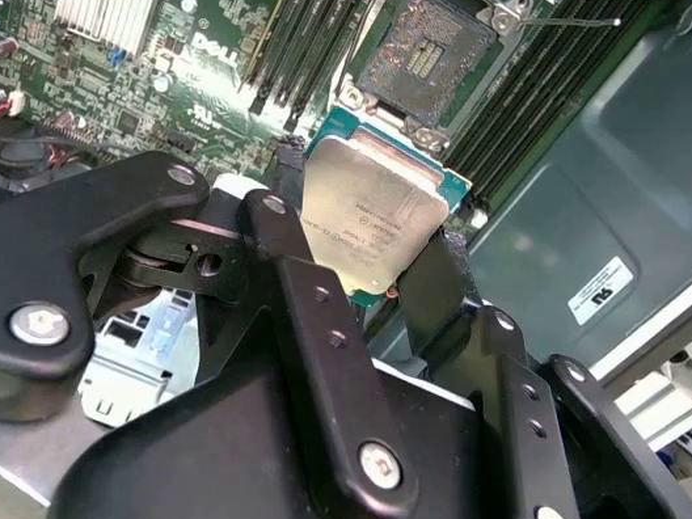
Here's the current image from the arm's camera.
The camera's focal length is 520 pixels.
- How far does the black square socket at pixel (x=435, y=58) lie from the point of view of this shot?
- 27.4 centimeters
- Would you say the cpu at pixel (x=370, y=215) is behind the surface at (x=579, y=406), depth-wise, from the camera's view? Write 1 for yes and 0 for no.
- 1
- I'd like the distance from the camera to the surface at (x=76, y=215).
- 7.8 centimeters
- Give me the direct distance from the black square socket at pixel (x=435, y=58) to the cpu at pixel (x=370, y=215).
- 16.4 centimeters
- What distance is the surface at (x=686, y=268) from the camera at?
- 18.8 centimeters
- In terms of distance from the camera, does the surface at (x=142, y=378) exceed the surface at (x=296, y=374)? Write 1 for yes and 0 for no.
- 1
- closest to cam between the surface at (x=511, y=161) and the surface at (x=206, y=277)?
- the surface at (x=206, y=277)
